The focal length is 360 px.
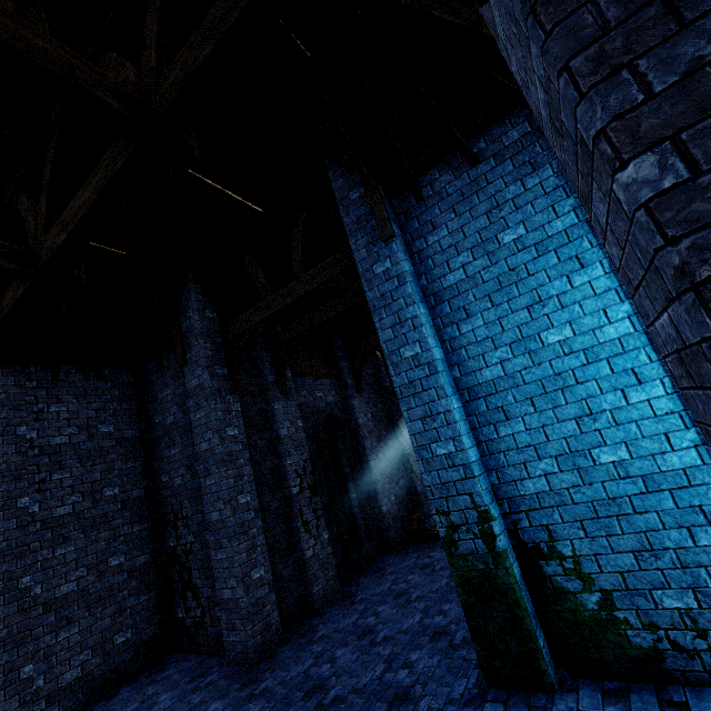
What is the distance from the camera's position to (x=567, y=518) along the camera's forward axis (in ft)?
14.4

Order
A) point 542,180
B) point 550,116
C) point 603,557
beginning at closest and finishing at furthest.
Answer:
point 550,116
point 603,557
point 542,180

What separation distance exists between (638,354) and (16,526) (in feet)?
36.3

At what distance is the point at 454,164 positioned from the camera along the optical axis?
5.57 metres

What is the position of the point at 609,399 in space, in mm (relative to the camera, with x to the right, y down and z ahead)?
(3046, 527, 4266)

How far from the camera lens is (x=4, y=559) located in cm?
683

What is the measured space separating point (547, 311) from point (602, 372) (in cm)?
99

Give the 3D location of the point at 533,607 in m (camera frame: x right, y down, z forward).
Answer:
(2.26, 3.19, 4.51)

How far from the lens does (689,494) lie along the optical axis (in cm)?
382

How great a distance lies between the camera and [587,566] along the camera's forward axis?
13.9 feet

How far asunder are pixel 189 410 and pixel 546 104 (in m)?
8.96

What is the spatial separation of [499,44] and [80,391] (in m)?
10.6

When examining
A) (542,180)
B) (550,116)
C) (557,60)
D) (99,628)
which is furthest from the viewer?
(99,628)

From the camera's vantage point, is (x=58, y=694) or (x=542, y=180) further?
(x=58, y=694)

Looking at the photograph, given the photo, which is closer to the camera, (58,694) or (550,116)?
(550,116)

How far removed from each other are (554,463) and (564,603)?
1.66 meters

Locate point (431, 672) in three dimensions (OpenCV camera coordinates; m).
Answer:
(1.08, 4.51, 5.05)

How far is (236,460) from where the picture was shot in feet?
26.0

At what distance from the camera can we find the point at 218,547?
7.39 m

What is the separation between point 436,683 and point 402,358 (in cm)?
446

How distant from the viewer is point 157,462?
9.39m

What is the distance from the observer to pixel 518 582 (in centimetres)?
441

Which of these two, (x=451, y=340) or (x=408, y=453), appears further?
(x=408, y=453)
